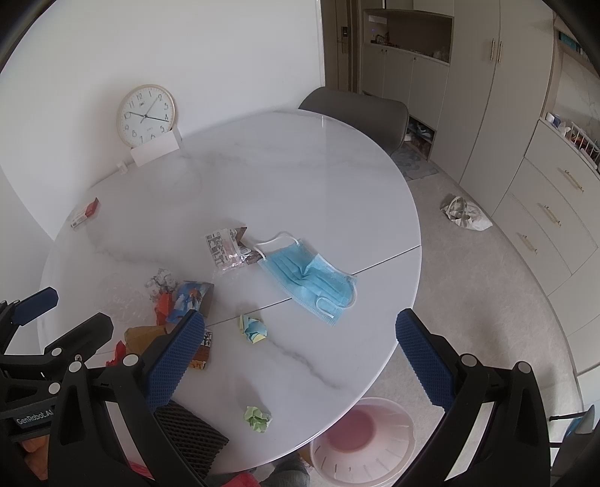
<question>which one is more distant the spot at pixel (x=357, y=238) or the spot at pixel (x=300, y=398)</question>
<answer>The spot at pixel (x=357, y=238).</answer>
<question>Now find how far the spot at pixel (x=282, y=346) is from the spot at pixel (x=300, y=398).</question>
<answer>About 3.3 inches.</answer>
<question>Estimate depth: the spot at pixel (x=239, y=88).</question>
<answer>About 28.7 inches.</answer>
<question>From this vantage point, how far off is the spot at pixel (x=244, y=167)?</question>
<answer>About 23.4 inches.</answer>
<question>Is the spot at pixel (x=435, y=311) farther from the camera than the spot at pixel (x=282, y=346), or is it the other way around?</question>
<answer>The spot at pixel (x=435, y=311).</answer>
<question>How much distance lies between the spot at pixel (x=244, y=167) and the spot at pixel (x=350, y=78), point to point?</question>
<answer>About 102.6 inches.</answer>
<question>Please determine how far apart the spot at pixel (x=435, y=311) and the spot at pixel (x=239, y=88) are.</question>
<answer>About 54.3 inches.</answer>
